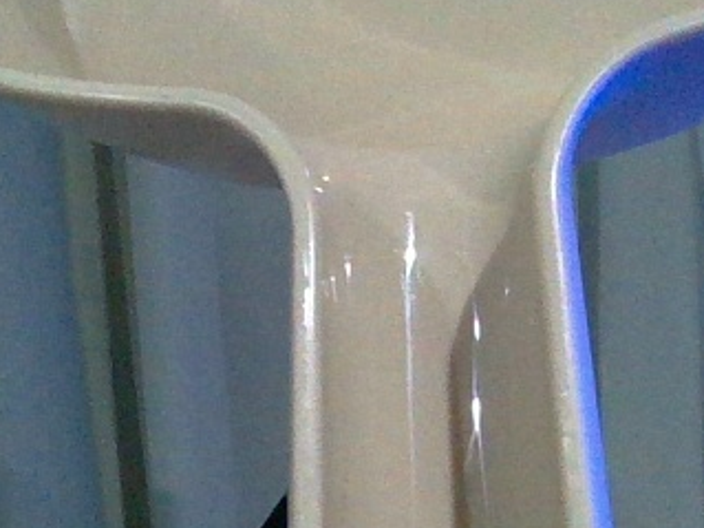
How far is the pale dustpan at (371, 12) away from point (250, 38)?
0.025 metres
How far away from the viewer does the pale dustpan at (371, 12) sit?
0.180 metres
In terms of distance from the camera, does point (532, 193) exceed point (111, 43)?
No
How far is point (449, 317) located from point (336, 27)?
0.096 metres
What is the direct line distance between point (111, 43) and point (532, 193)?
0.126 metres
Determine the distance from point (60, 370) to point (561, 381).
0.645 metres
